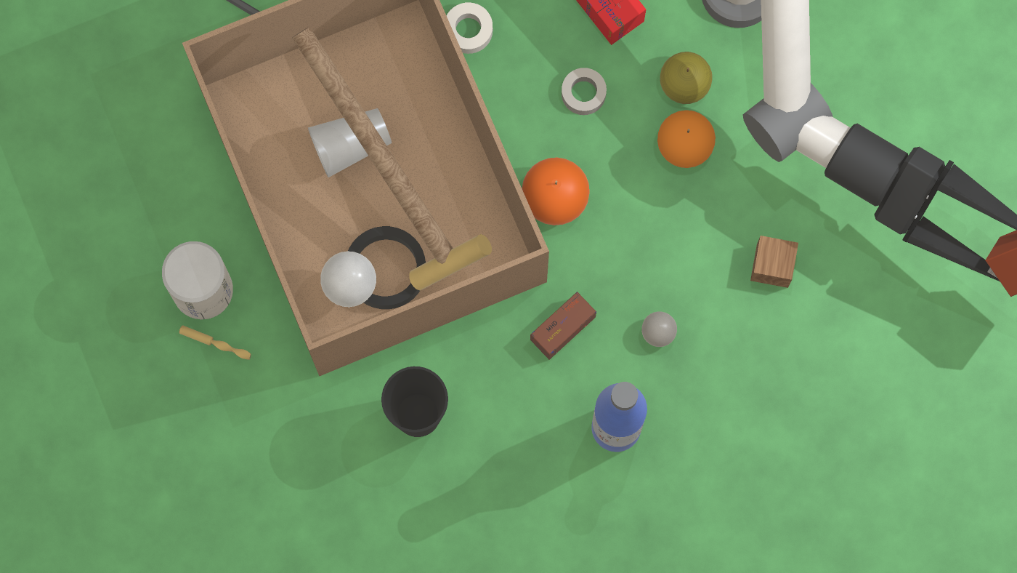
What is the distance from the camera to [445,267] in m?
3.156

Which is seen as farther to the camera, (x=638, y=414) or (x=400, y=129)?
(x=400, y=129)

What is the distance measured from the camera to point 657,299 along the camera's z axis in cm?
323.0

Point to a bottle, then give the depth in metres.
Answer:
(619, 417), 3.022 metres

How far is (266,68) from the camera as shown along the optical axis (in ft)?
10.786

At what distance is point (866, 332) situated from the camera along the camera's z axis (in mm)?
3221

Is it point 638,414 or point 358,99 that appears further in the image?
point 358,99

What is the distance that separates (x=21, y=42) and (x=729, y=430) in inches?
39.40

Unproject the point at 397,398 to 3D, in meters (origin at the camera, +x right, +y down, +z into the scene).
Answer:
(-0.133, 0.135, 3.172)

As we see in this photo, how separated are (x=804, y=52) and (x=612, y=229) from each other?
0.362m

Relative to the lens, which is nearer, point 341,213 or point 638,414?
point 638,414

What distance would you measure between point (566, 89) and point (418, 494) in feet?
1.744

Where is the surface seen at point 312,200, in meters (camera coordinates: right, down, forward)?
(-0.241, -0.106, 3.252)

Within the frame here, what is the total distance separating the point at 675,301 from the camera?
3.229 metres

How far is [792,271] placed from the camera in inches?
125.57

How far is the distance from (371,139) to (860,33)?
64.2 cm

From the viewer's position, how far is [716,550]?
3166 millimetres

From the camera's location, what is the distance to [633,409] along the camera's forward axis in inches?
118.57
